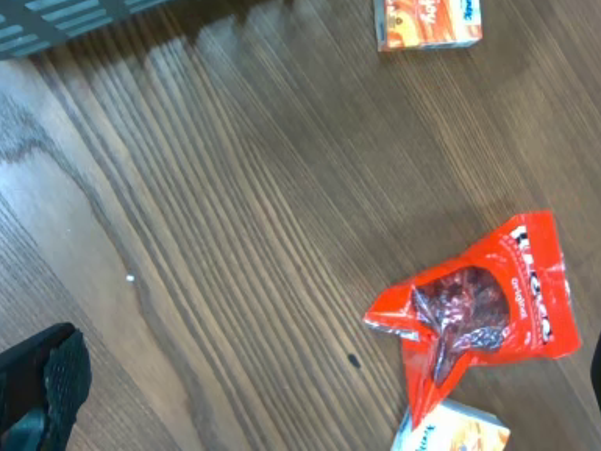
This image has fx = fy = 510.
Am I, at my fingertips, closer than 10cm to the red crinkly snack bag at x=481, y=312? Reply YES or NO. NO
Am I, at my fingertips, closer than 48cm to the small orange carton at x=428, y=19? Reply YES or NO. YES
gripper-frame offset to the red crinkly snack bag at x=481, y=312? right: 9.7cm, down: 16.7cm, forward: 19.8cm
